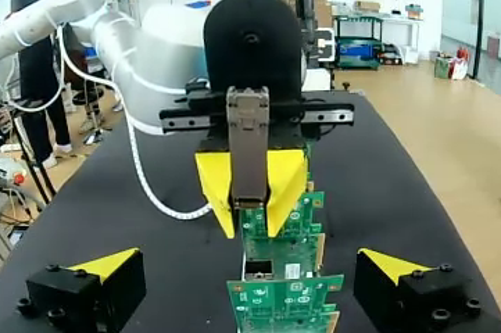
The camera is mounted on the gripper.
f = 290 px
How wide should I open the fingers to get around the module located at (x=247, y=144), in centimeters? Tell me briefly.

The module located at (x=247, y=144) measures 1.3 centimeters across.

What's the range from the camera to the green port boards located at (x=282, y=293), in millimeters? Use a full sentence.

The green port boards located at (x=282, y=293) is at a depth of 152 millimeters.

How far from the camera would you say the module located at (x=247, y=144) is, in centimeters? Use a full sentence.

From the viewpoint of this photo, the module located at (x=247, y=144) is 10.4 centimeters away.

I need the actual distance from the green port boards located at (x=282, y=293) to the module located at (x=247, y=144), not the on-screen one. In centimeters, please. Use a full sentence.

The actual distance between the green port boards located at (x=282, y=293) and the module located at (x=247, y=144) is close to 9.8 centimeters.

